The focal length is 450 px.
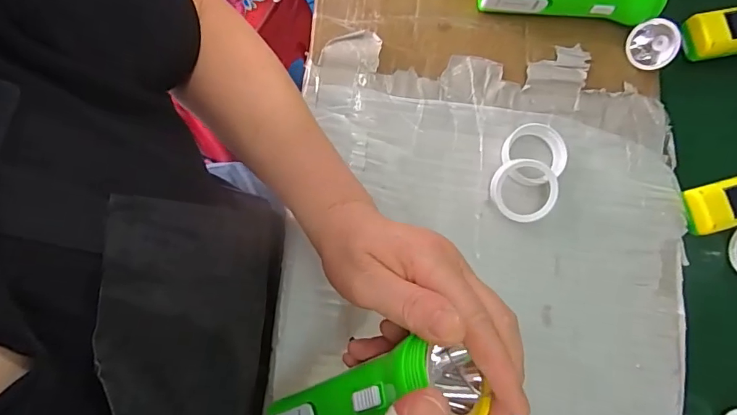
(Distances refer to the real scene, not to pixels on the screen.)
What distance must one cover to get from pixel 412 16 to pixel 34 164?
0.340 metres

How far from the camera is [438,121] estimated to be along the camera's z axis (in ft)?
1.315

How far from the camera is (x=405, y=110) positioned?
400mm

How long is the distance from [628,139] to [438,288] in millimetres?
283

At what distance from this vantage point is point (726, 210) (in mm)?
374

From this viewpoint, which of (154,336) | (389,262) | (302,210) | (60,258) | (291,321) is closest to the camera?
(60,258)

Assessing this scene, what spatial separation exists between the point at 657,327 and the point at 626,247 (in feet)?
0.224

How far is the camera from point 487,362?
0.213 meters

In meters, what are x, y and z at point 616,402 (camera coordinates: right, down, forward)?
(0.197, 0.154, 0.359)

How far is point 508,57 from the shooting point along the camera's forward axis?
415 mm

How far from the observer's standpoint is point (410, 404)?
0.643ft

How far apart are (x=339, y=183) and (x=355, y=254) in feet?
0.212

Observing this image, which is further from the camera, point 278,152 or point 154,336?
point 278,152

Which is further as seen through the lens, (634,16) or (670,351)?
(634,16)

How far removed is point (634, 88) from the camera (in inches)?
16.31

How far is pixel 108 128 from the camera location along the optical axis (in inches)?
8.18

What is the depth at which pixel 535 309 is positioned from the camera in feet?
1.225

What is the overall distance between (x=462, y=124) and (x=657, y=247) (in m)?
0.195

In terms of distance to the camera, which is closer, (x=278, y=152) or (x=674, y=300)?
(x=278, y=152)

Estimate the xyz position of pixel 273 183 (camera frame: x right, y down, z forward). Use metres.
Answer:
(-0.065, -0.017, 0.308)

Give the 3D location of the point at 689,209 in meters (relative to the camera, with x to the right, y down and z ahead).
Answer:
(0.274, 0.001, 0.386)

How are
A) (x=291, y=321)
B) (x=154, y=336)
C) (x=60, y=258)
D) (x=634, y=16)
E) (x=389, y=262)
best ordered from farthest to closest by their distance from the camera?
(x=634, y=16)
(x=291, y=321)
(x=389, y=262)
(x=154, y=336)
(x=60, y=258)

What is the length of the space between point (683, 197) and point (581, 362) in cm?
16.7
